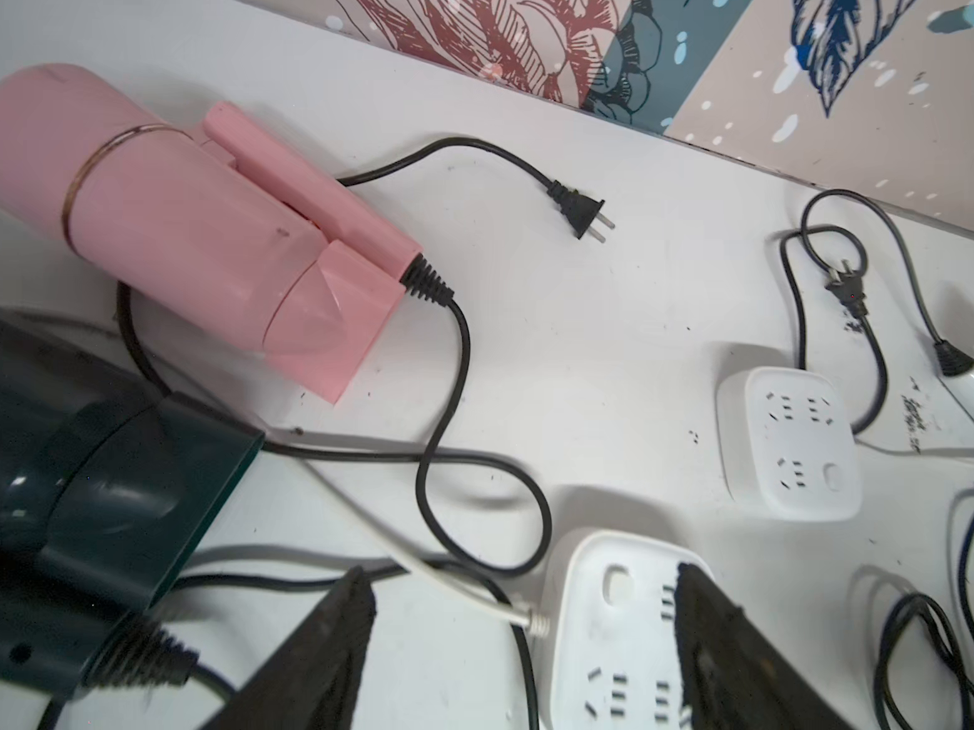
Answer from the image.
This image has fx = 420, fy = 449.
Prompt: Which way, left or right, would the back pink blow dryer travel in the picture if someone kicked it straight away from the black plug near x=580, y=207?
Response: left

Prompt: Hooking the back pink blow dryer and towing it leftward across the picture would take it which way, away from the centre or toward the centre?
Response: away from the centre

Prompt: With 12 o'clock as straight ahead, which is closer to the direction of the white power strip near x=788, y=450 for a viewer at the camera looking where it looks: 3 o'clock or 9 o'clock?
Response: 3 o'clock

Prompt: Scanning the image from left to right, is the white power strip passed before the black plug?
Response: no

